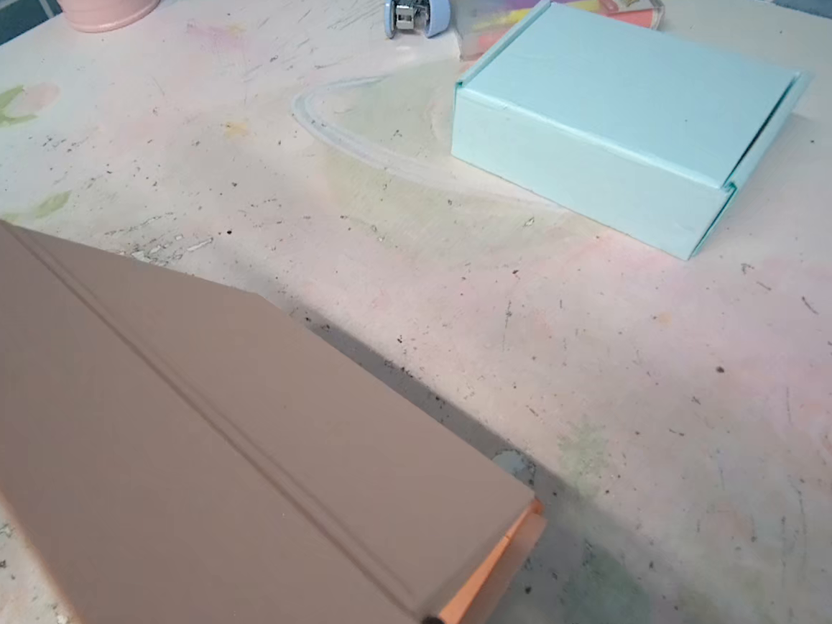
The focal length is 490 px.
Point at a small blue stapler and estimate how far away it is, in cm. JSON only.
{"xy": [419, 3], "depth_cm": 37.8}
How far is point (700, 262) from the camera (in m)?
0.25
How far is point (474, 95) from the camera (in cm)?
27.6
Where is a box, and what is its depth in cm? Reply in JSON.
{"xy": [630, 120], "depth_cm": 25.0}
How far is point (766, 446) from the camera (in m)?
0.21
